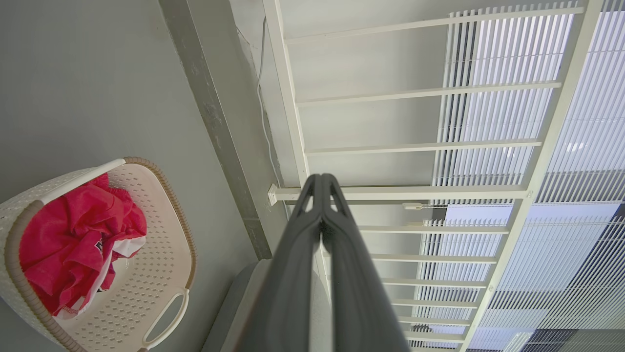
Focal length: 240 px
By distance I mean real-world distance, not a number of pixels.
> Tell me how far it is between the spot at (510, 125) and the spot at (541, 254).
The spot at (510, 125) and the spot at (541, 254) sit about 77.2cm from each other.
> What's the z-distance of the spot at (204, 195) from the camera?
From the viewpoint of this photo, the spot at (204, 195) is 72.0cm away.
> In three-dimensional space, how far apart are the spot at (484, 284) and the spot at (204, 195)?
The straight-line distance between the spot at (484, 284) and the spot at (204, 195) is 129.1cm.
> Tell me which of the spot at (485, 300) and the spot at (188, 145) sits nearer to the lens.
The spot at (485, 300) and the spot at (188, 145) differ in depth, and the closer of them is the spot at (188, 145).
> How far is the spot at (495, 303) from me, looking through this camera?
Looking through the camera, the spot at (495, 303) is about 129.8cm away.
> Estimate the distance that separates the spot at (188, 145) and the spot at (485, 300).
As the crow flies, the spot at (188, 145) to the spot at (485, 300) is 145.3cm.
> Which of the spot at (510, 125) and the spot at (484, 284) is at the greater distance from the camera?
Between the spot at (510, 125) and the spot at (484, 284), the more distant from the lens is the spot at (484, 284).
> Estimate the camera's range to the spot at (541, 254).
From the lens, the spot at (541, 254) is about 109.8cm away.
